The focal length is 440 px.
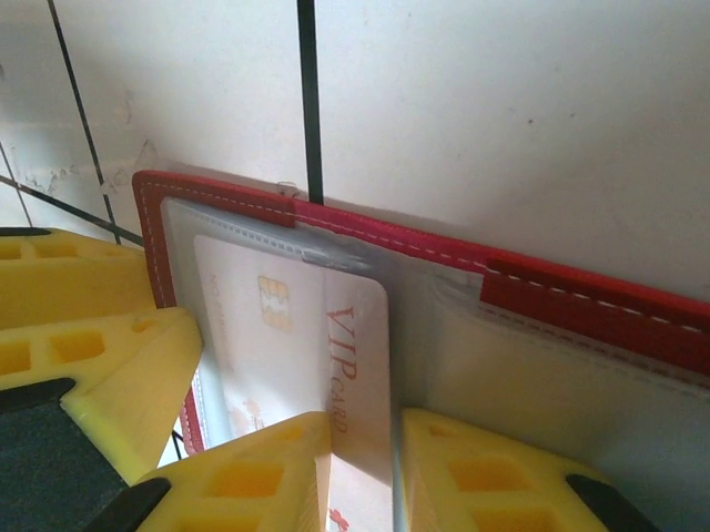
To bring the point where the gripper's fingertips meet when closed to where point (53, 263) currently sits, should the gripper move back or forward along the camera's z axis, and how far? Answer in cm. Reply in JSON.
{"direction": "forward", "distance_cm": 2.4}

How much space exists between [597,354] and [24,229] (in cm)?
15.2

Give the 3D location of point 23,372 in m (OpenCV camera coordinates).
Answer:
(-0.064, 0.020, 0.084)

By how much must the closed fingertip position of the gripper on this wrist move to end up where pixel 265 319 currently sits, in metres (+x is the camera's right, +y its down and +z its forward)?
(-0.022, -0.023, 0.005)

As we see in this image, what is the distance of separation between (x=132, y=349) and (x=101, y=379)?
0.034 feet

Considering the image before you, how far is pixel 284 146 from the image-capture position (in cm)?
8.7

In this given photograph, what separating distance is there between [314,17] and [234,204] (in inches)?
1.67

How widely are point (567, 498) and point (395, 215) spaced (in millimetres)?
49

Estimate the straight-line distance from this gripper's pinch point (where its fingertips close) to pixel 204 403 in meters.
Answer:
0.063

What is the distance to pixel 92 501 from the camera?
93 mm

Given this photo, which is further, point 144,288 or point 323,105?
point 144,288

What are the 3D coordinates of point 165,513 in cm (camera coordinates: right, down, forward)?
(-2.4, 3.1, 5.6)

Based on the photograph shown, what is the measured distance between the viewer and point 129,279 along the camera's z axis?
130 mm

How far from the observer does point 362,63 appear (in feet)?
0.228

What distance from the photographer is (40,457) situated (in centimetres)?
8.2

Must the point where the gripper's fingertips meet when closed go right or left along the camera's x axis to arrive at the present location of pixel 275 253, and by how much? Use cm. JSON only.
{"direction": "left", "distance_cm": 1.8}

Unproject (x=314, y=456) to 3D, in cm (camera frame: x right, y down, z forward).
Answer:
(-0.7, 3.0, 7.1)

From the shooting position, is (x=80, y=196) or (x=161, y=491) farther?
(x=80, y=196)

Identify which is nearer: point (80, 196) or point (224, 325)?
point (224, 325)

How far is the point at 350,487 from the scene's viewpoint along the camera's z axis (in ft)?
0.331

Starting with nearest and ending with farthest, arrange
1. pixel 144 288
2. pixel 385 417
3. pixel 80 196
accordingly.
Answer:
pixel 385 417, pixel 144 288, pixel 80 196

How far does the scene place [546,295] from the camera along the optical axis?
62 millimetres

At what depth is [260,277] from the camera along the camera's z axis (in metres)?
0.095

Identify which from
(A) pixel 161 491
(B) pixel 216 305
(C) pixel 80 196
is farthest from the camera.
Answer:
(C) pixel 80 196

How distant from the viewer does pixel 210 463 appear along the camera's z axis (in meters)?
0.068

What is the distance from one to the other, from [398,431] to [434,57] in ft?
0.221

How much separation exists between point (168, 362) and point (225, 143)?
0.054 m
